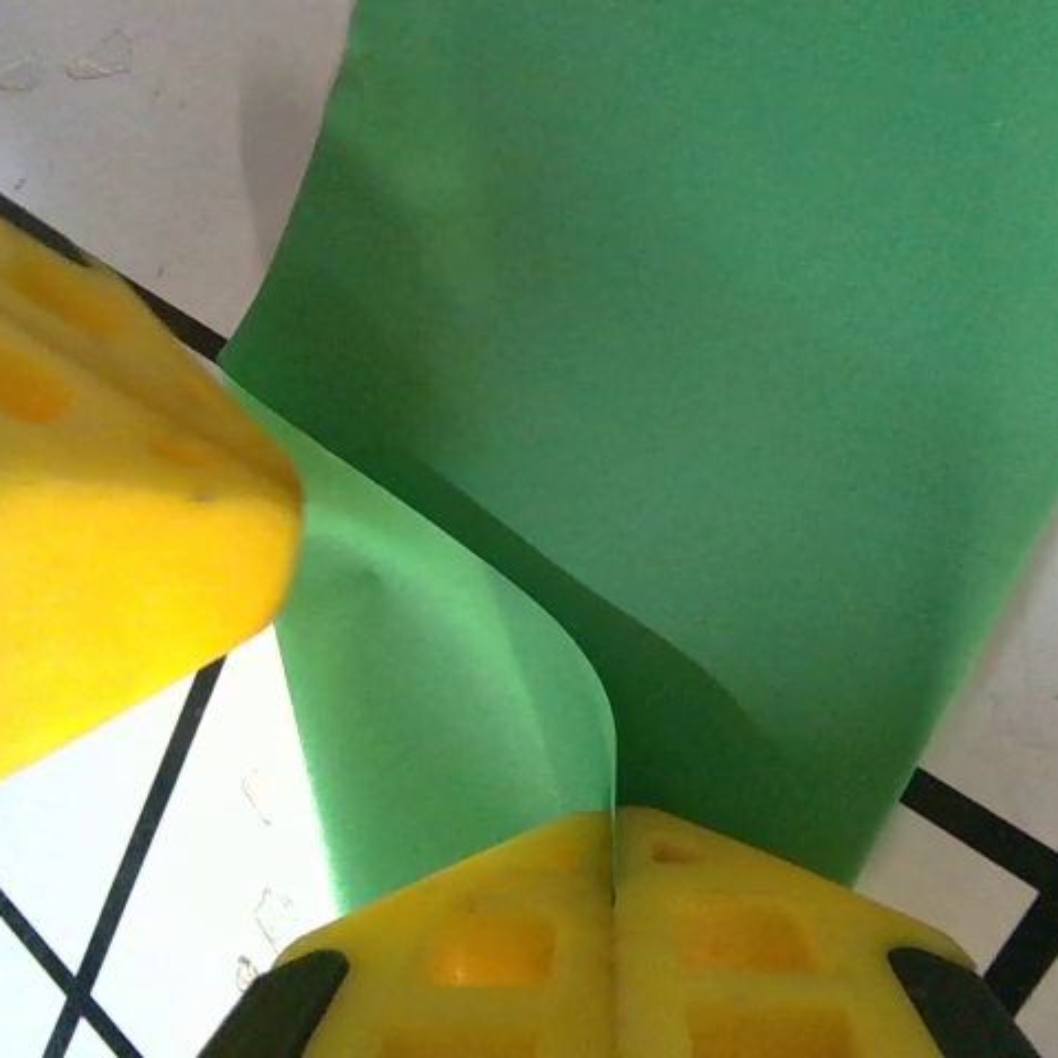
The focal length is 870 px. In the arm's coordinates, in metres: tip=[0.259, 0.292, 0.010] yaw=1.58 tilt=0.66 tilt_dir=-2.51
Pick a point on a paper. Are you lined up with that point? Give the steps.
Paper: pixel (737, 314)
Where the gripper would land, going straight down: (621, 852)
Gap right in the picture ≈ 0.016 m
Gap up in the picture ≈ 0.057 m
Picture right, in the arm's axes = (cos(yaw), sin(yaw)) = (cos(1.58), sin(1.58)) = (-0.009, 1.000)
Picture up, in the arm's axes = (-sin(yaw), cos(yaw)) = (-1.000, -0.009)
Move = gap right * picture right + gap up * picture up = 0.016 * (-0.009, 1.000) + 0.057 * (-1.000, -0.009) = (-0.057, 0.015) m
Goal = tip + move = (0.259, 0.292) + (-0.057, 0.015) = (0.202, 0.307) m
Length of the move = sqrt((-0.057)^2 + 0.015^2) = 0.059 m
Lined up (within 0.02 m)? 0.059 >= 0.02, so no
